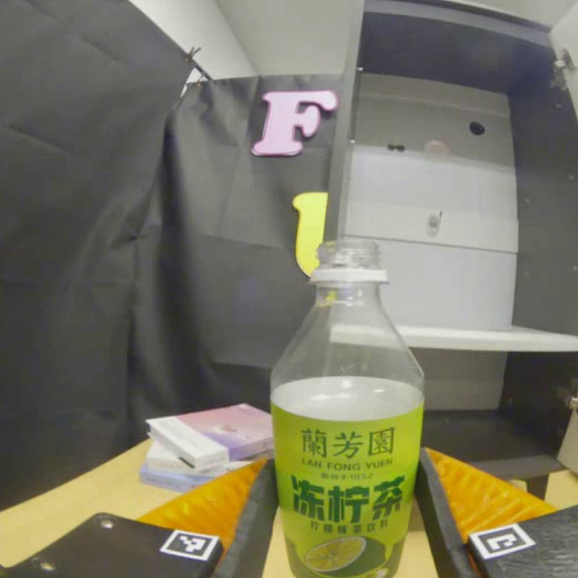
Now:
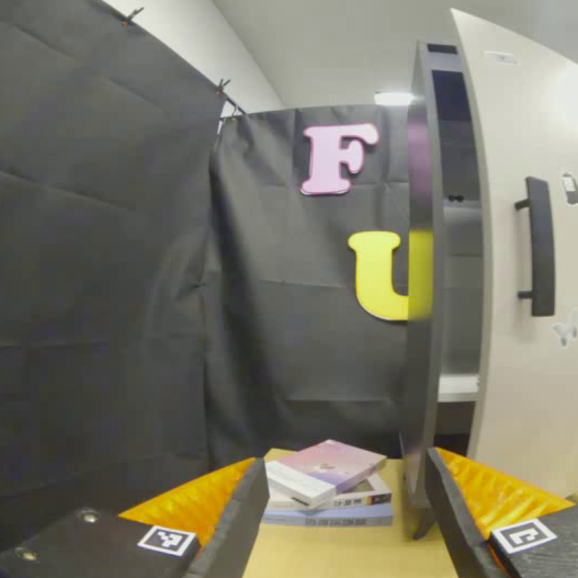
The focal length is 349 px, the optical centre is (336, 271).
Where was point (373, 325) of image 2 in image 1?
[307, 287]
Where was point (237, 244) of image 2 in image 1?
[181, 199]
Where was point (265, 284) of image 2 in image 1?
[203, 238]
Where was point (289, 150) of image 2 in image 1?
[246, 113]
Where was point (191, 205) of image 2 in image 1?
[141, 159]
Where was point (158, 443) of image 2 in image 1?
[78, 398]
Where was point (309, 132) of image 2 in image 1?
[268, 96]
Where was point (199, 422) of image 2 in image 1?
[120, 380]
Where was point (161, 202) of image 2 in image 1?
[110, 152]
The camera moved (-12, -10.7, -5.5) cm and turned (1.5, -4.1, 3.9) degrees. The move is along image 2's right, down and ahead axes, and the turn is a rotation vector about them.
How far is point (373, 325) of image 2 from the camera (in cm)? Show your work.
Same point in image 1: (307, 287)
Lens distortion: too large to triangulate
Depth ~ 108.7 cm
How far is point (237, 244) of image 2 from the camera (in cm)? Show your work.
Same point in image 1: (181, 199)
Lens distortion: too large to triangulate
Depth ~ 118.2 cm
